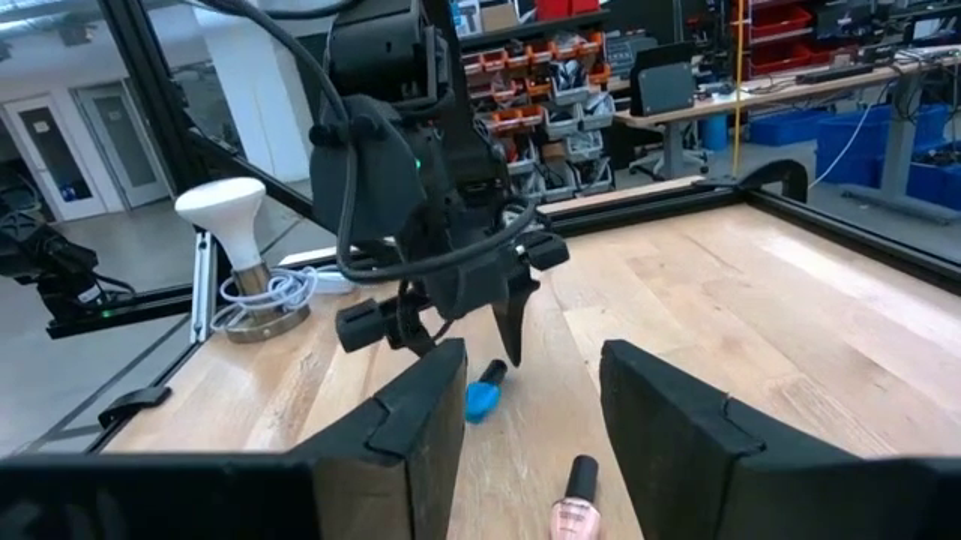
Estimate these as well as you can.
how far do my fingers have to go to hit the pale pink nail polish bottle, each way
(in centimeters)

Right: 3.7 centimeters, down: 14.9 centimeters, forward: 9.3 centimeters

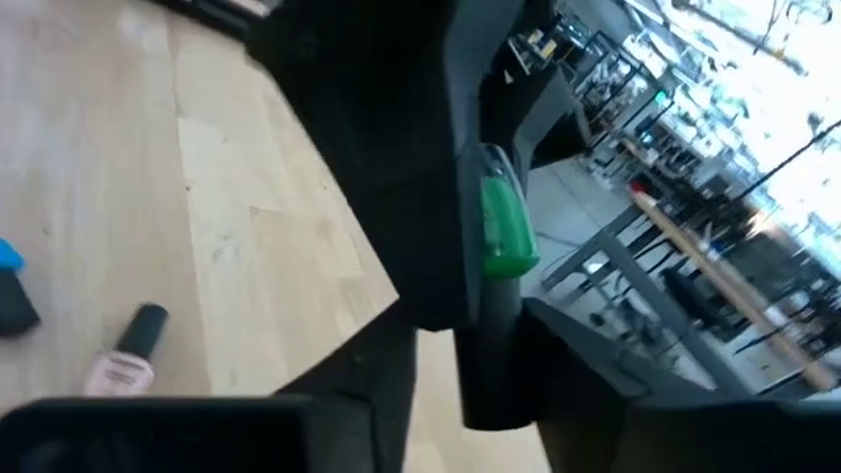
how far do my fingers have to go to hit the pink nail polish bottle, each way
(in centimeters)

Left: 14.6 centimeters, down: 6.9 centimeters, forward: 6.0 centimeters

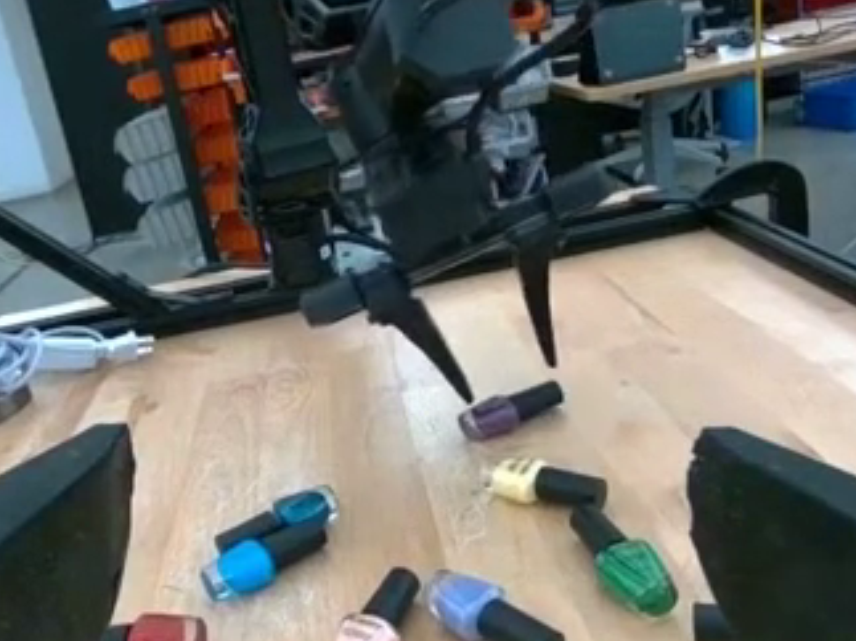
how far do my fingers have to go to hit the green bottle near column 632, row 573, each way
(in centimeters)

Right: 11.2 centimeters, down: 16.2 centimeters, forward: 18.5 centimeters

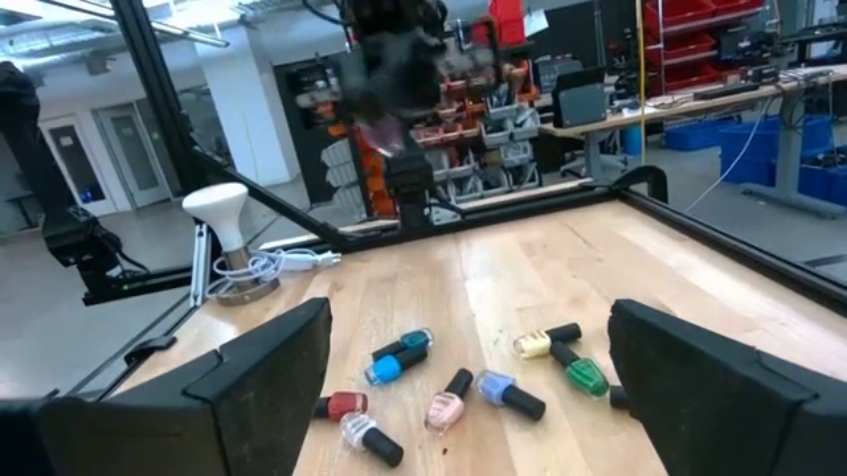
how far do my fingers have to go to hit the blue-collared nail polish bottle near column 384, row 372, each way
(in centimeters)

Left: 4.9 centimeters, down: 19.7 centimeters, forward: 22.9 centimeters

